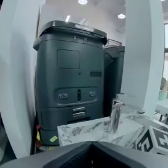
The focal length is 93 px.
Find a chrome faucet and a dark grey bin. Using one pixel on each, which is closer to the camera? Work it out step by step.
Chrome faucet: at (115, 117), depth ≈ 36.9 cm
Dark grey bin: at (74, 76), depth ≈ 62.6 cm
Compare the depths: 36.9 < 62.6
Answer: chrome faucet
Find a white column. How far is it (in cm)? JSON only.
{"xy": [141, 33], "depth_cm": 52.0}
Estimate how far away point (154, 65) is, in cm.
53.2
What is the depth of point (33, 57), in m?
1.090
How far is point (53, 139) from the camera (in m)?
0.658
